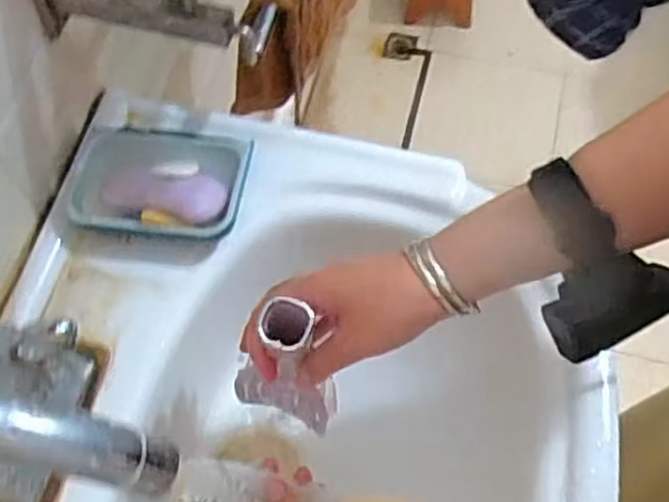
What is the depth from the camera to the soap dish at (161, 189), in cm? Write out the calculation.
Edges: (73, 173), (242, 195)
True span across the view ≈ 13.5 cm
Span in pixels = √((242 − 73)² + (195 − 173)²) = 170 px
Focal length ≈ 720 px
Depth = focal length × true span ÷ span in pixels = 720 × 13.5 ÷ 170 = 57.2 cm
